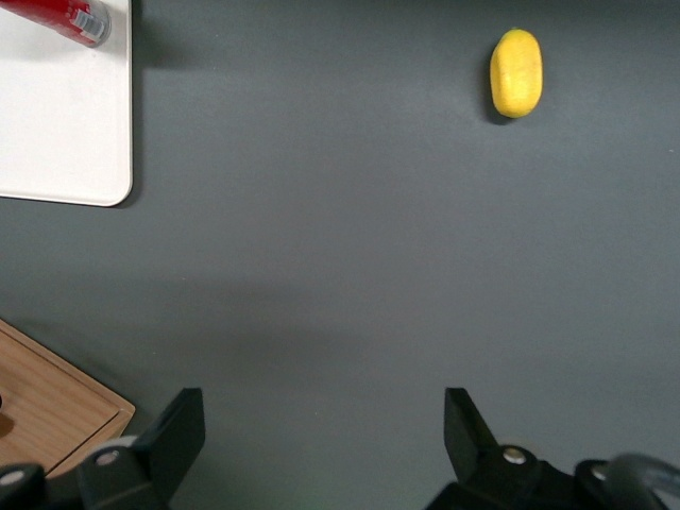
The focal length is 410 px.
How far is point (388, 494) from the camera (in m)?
0.541
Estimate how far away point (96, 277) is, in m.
0.514
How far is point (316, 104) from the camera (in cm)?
46.3
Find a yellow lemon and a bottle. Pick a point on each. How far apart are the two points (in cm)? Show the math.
Yellow lemon: pixel (515, 58), depth ≈ 40.2 cm
Bottle: pixel (81, 20), depth ≈ 41.9 cm
Offset across the image ≈ 44.4 cm
Depth offset = 41.9 − 40.2 = 1.7 cm
Straight-line distance = √(offset across the image² + depth offset²) = √(44.4² + 1.7²) = 44.4 cm
